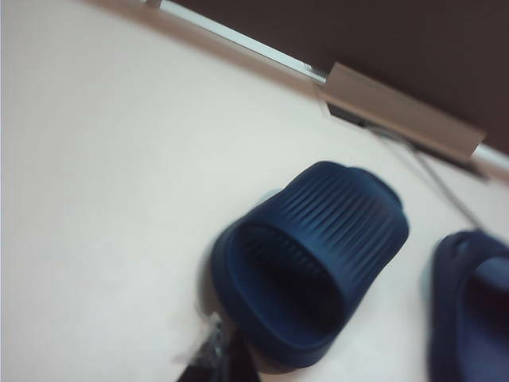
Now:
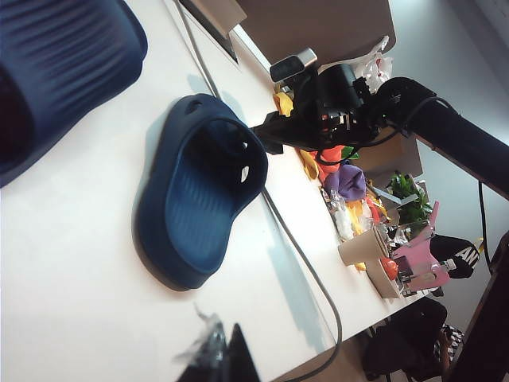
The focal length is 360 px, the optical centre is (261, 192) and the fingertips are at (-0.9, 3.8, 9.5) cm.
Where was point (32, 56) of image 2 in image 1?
[335, 248]
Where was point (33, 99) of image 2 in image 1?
[341, 280]
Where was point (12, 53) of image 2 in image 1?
[324, 250]
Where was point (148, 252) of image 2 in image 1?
out of view
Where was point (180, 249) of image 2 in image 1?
out of view
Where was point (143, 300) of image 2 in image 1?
out of view
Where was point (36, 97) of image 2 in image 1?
[343, 278]
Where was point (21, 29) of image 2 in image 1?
[325, 230]
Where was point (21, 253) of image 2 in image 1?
out of view
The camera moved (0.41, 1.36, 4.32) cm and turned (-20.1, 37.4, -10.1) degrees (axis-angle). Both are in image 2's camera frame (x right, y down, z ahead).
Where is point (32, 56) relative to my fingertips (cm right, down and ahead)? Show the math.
Match in image 1: (335, 248)
Lens distortion: small
Without the rotation = (335, 248) rotated by (20.1, -37.4, 10.1) degrees = (85, 105)
Parallax in x = 85 - 32 = 53 px
Pixels from centre = 85 - 261 = -176 px
Depth = (focal length · move right - pixels from centre · move ahead) / parallax = (360 · 0.41 - (-176) · 4.32) / 53 = (147.6 - (-760.32)) / 53 = 907.92 / 53 = 17.1 cm
Right of the camera = (x - centre x) · depth / focal length = (32 - 261) · 17.1 / 360 = -10.9 cm
Down from the camera = (y - centre y) · depth / focal length = (56 - 192) · 17.1 / 360 = -6.5 cm
From the fingertips = (right, down, depth) - fingertips = (-10.9, -6.5, 17.1) - (-0.9, 3.8, 9.5) = (-10.0, -10.3, 7.6) cm
Between the fingers? no
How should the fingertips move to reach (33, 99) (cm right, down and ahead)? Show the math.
Match in image 1: (341, 280)
Lens distortion: small
Without the rotation = (341, 280) rotated by (20.1, -37.4, 10.1) degrees = (87, 140)
Parallax in x = 87 - 33 = 54 px
Pixels from centre = 87 - 261 = -174 px
Depth = (focal length · move right - pixels from centre · move ahead) / parallax = (360 · 0.41 - (-174) · 4.32) / 54 = (147.6 - (-751.68)) / 54 = 899.28 / 54 = 16.7 cm
Right of the camera = (x - centre x) · depth / focal length = (33 - 261) · 16.7 / 360 = -10.6 cm
Down from the camera = (y - centre y) · depth / focal length = (99 - 192) · 16.7 / 360 = -4.3 cm
From the fingertips = (right, down, depth) - fingertips = (-10.6, -4.3, 16.7) - (-0.9, 3.8, 9.5) = (-9.7, -8.1, 7.2) cm
Between the fingers? no
